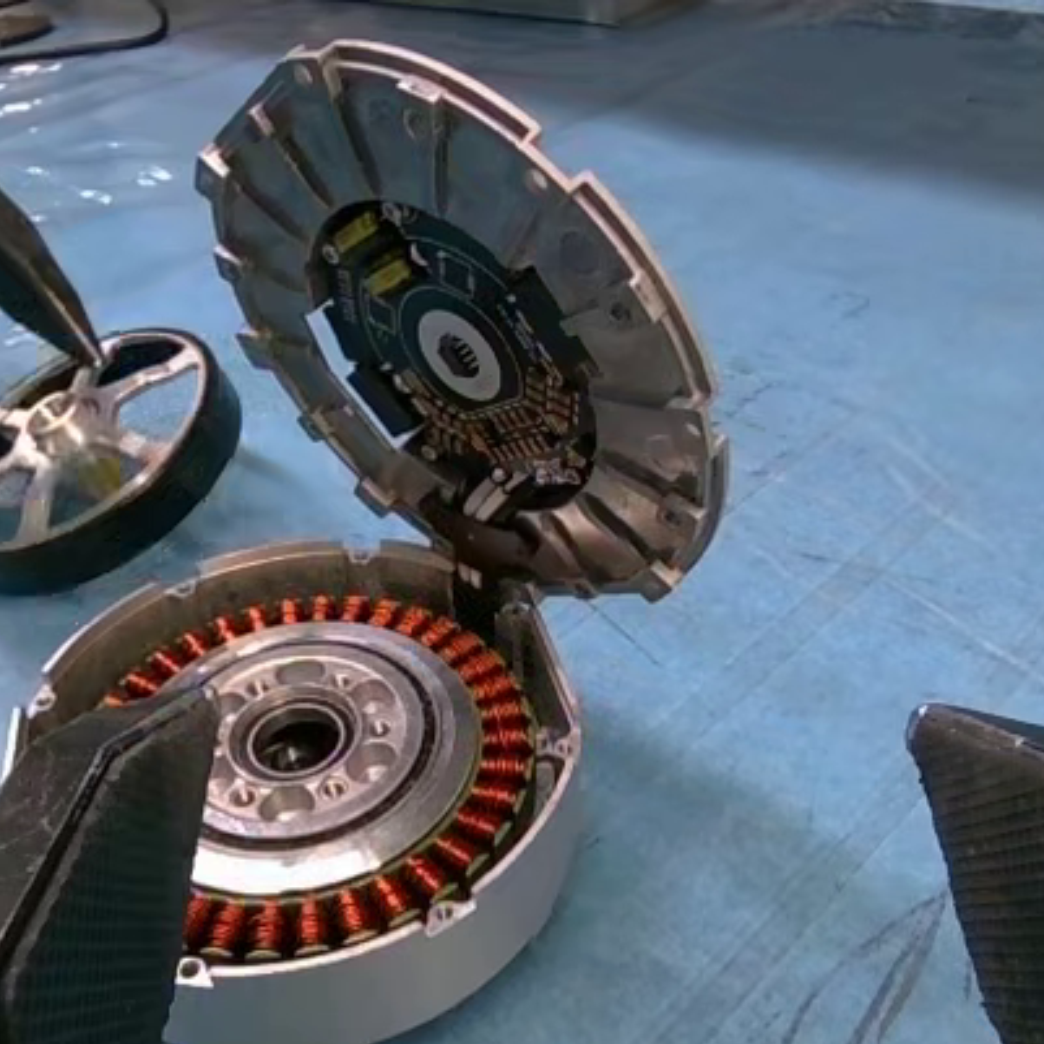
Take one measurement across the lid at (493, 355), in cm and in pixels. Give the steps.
True size ≈ 8.9 cm
Edge pixels: (266, 80), (679, 580)
Size in pixels = √((679 − 266)² + (580 − 80)²) = 649 px
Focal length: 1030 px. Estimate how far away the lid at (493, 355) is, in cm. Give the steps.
Distance = focal length × true size ÷ size in pixels = 1030 × 8.9 ÷ 649 = 14.1 cm
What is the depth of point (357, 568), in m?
0.199
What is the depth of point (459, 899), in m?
0.149
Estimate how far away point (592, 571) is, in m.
0.167
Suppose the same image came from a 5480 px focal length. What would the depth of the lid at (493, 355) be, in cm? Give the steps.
Distance = focal length × true size ÷ size in pixels = 5480 × 8.9 ÷ 649 = 75.1 cm
